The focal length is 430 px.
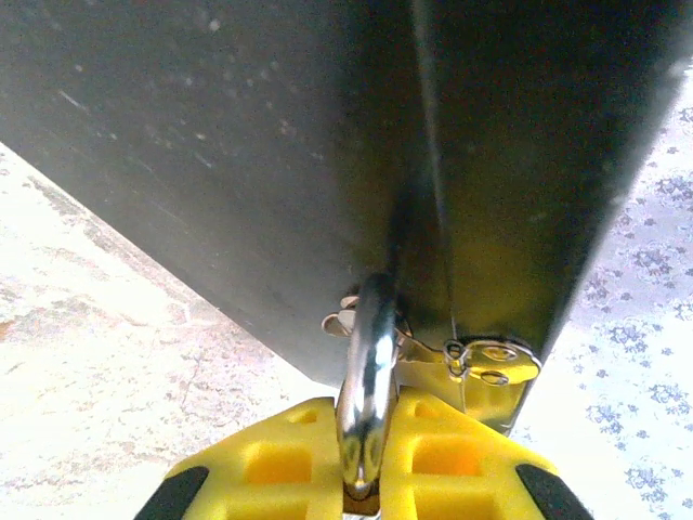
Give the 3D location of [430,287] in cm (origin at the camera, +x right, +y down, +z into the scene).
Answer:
(1.3, 0.4, 6.9)

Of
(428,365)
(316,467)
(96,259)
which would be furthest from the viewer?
(96,259)

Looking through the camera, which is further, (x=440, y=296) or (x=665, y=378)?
(x=665, y=378)

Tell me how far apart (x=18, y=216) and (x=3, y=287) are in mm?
17

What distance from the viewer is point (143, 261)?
0.416ft

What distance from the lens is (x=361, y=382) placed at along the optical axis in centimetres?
6.0

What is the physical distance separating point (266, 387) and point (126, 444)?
0.255 feet

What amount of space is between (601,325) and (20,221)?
2.218 ft

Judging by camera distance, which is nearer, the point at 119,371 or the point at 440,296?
the point at 440,296

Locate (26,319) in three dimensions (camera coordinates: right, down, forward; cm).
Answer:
(-7.9, 1.4, 10.2)

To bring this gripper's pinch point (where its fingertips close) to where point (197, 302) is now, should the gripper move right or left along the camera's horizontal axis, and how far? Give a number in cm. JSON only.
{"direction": "left", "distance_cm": 5.7}

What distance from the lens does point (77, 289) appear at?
0.111m

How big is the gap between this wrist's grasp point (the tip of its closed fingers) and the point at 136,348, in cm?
8.1

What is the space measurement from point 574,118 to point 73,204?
0.363 feet

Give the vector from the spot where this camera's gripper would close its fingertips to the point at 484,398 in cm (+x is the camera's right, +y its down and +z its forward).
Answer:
(2.9, -0.3, 0.5)

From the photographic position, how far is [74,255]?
0.108 metres

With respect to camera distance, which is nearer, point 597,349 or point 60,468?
point 60,468

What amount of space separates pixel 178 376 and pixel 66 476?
0.042m

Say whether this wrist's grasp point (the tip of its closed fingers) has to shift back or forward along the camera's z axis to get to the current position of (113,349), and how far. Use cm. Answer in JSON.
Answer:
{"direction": "forward", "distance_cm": 3.4}

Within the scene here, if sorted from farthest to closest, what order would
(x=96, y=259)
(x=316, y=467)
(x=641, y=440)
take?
1. (x=641, y=440)
2. (x=96, y=259)
3. (x=316, y=467)

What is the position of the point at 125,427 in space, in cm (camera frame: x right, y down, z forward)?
(-7.5, 5.5, 13.9)

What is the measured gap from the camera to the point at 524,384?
0.283ft

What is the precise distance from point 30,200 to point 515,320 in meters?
0.106

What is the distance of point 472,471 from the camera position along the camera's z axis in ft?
0.228

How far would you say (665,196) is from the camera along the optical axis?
61.4cm

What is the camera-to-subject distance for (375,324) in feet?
0.206

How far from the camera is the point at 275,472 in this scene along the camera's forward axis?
72 mm
